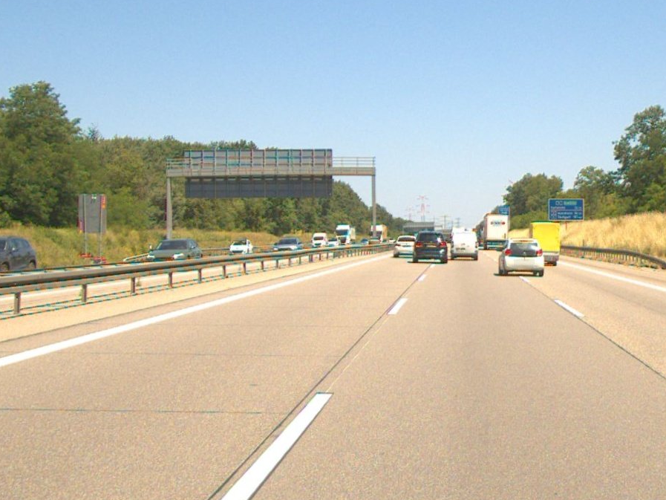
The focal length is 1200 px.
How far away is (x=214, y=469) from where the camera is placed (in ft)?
26.0

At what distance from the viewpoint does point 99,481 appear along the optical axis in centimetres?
751

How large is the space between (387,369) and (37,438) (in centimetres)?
521

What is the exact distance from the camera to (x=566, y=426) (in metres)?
9.39

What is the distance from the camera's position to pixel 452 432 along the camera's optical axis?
9.30 metres

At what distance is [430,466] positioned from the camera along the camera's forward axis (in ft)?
25.9

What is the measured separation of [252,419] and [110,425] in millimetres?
1109

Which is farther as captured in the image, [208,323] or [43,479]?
[208,323]

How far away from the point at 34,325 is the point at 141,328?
209cm

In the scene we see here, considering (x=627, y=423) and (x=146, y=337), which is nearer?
(x=627, y=423)

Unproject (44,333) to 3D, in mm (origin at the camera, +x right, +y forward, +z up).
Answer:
(-4186, 18283, -1171)

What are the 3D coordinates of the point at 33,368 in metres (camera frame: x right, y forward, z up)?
(-3.26, 13.74, -1.24)

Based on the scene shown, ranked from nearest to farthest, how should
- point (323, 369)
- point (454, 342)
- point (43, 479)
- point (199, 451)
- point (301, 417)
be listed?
point (43, 479) < point (199, 451) < point (301, 417) < point (323, 369) < point (454, 342)

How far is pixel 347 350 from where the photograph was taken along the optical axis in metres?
15.7

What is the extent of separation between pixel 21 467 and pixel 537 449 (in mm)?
3463

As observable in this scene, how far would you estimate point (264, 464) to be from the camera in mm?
8377

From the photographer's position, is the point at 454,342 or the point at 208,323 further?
the point at 208,323

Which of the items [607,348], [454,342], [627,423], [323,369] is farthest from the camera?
[454,342]

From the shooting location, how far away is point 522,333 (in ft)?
60.3

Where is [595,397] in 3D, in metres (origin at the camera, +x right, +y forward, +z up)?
(2.48, 11.17, -1.33)

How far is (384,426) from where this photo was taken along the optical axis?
374 inches

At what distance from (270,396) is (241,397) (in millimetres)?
265

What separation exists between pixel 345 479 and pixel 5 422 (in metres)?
3.49
